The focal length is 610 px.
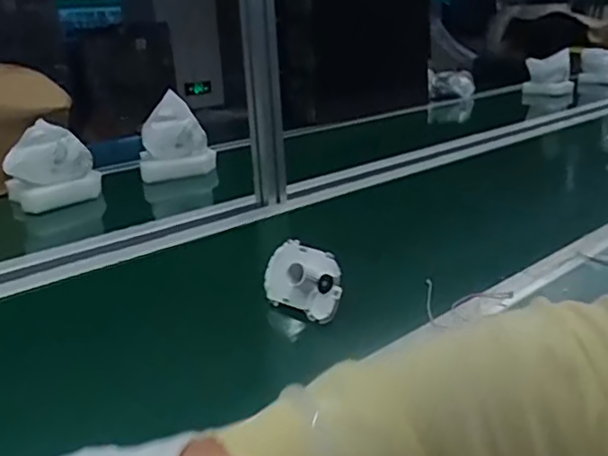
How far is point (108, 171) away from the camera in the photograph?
3.815 ft

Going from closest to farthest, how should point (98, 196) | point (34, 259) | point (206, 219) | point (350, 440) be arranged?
point (350, 440) → point (34, 259) → point (206, 219) → point (98, 196)

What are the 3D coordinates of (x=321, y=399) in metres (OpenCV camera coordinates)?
(0.007, 0.074, 0.264)

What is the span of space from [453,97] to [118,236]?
131.0 centimetres

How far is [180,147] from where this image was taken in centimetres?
119.4

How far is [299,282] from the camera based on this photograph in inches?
24.47

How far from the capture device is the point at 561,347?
29.0cm

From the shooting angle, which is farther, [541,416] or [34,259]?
[34,259]

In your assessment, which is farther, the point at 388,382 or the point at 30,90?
the point at 30,90

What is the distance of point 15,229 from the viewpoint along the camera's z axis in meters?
1.075

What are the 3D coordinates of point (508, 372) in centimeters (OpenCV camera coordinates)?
(9.7, 6.8, 28.6)

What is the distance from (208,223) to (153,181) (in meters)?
0.286

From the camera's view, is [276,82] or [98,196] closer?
[276,82]

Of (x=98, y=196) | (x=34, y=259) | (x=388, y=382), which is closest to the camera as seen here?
(x=388, y=382)

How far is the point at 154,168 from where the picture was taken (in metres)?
1.175

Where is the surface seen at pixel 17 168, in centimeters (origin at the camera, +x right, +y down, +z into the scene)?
(-47.7, -9.9, 101.1)

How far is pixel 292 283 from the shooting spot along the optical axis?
627mm

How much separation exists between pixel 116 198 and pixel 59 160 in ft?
0.555

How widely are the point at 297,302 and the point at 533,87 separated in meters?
1.592

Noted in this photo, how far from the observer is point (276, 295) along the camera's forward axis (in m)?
0.655

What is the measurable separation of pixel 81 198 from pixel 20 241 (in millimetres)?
138

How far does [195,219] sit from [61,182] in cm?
27.1

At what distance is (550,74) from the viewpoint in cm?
192.3
